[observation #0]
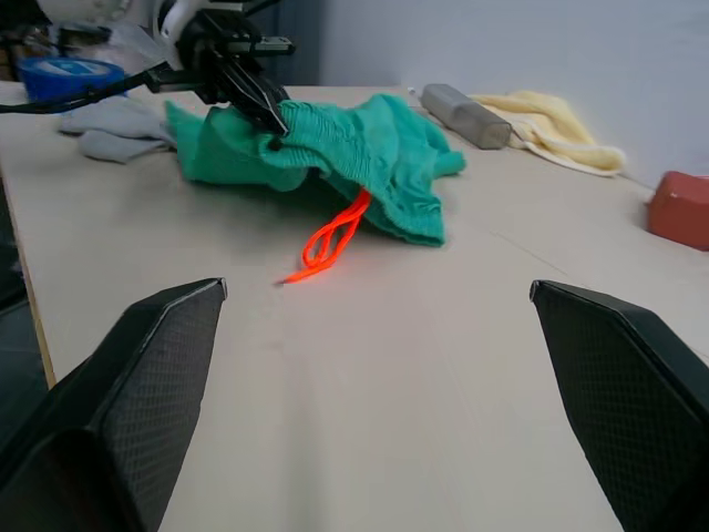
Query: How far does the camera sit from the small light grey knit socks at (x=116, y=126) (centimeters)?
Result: 47.5 centimeters
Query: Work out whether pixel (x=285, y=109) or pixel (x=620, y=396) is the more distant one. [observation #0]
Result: pixel (x=285, y=109)
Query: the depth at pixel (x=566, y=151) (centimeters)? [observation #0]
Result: 71.5 centimeters
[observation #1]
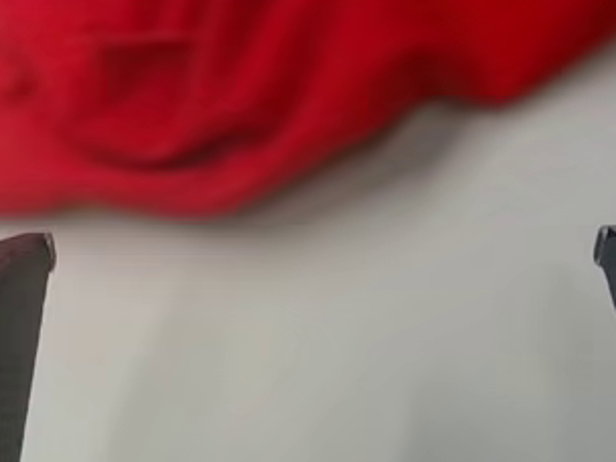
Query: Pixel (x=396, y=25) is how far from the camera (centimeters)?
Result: 16.1 centimeters
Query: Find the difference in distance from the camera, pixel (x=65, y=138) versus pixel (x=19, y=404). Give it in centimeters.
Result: 12.7 centimeters
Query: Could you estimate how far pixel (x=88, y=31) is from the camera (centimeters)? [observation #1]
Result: 22.1 centimeters
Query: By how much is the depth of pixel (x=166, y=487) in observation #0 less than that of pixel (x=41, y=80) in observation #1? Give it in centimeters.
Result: 15.2 centimeters
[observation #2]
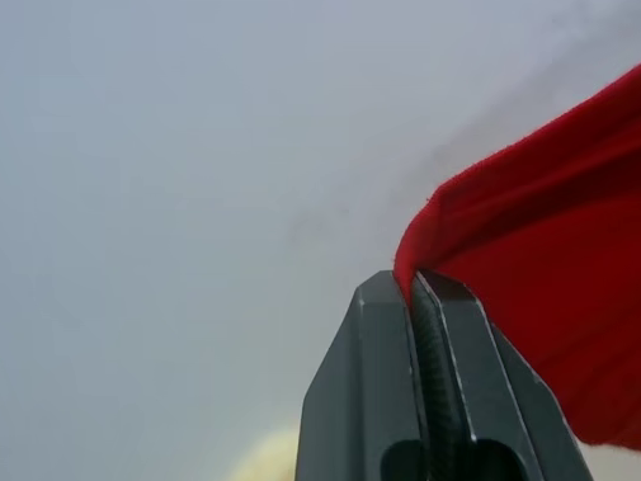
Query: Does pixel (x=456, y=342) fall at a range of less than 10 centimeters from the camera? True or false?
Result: true
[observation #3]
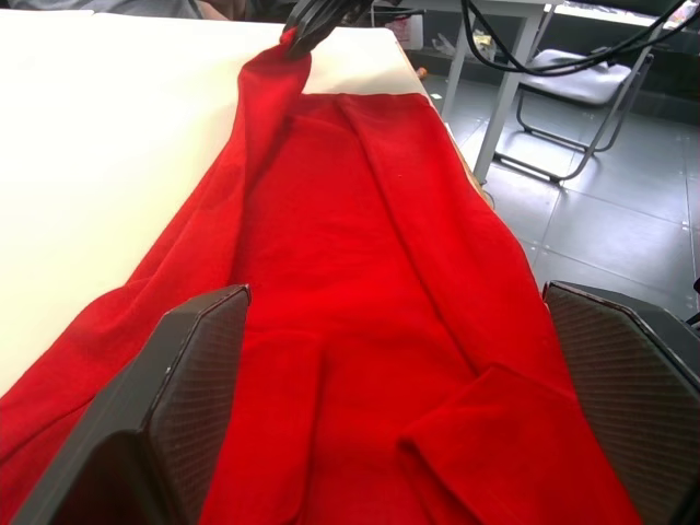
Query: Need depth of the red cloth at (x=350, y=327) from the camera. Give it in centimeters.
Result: 19.0 centimeters
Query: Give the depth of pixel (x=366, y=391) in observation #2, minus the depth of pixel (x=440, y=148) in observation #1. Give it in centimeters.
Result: -9.2 centimeters
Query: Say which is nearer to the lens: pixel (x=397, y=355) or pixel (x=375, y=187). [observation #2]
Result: pixel (x=397, y=355)
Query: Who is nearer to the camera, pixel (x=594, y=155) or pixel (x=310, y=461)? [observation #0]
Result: pixel (x=310, y=461)
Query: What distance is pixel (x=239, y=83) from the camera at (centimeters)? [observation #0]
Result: 30.5 centimeters
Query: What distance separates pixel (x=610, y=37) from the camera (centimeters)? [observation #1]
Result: 14.6 centimeters
